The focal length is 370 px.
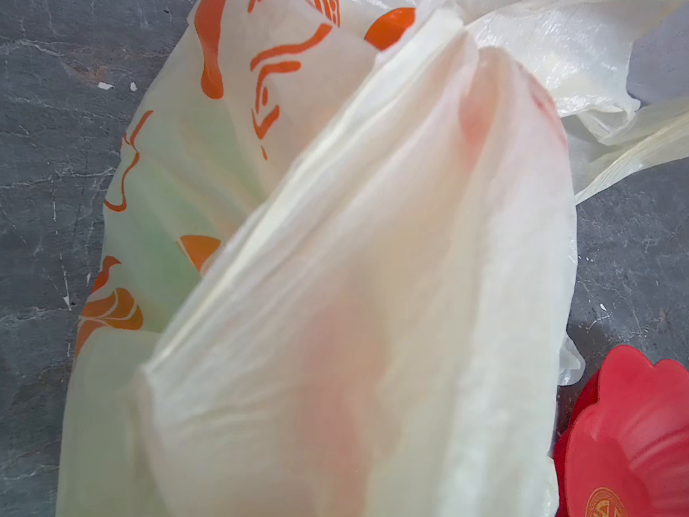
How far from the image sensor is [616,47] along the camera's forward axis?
21.0 centimetres

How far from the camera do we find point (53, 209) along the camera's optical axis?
0.17m

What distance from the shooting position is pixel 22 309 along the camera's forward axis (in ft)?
0.50

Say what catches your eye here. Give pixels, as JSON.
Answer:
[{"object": "film", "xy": [364, 351]}]

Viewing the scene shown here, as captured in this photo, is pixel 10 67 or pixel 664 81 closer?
pixel 10 67

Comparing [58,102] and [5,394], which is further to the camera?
[58,102]

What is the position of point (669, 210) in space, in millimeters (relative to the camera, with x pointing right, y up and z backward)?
(453, 62, -550)

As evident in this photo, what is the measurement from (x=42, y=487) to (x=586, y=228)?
0.49 m

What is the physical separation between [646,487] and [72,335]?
1.461 feet

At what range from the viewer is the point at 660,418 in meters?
0.33

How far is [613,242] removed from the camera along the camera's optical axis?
0.44 meters

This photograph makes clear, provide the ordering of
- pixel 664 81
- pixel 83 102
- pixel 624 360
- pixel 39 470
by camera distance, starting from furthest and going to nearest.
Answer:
pixel 664 81, pixel 624 360, pixel 83 102, pixel 39 470

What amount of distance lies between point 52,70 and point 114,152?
0.05 meters

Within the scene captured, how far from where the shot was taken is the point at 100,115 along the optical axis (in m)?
0.19

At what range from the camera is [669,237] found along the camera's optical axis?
52.3 centimetres

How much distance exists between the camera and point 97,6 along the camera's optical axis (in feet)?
0.68

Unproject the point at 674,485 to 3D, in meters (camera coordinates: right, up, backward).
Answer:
(0.278, -0.180, -0.330)

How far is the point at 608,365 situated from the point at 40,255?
34.9 cm
